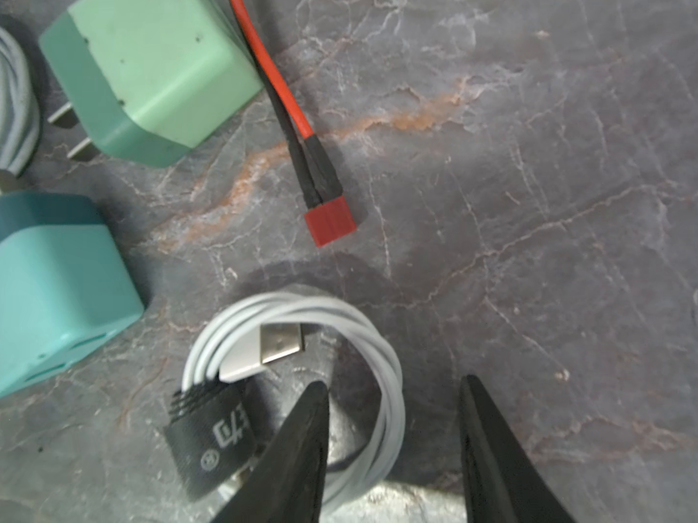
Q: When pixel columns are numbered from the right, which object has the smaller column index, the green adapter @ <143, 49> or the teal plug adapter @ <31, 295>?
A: The green adapter
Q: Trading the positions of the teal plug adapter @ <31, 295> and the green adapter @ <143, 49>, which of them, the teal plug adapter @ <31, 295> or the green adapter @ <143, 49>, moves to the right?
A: The teal plug adapter
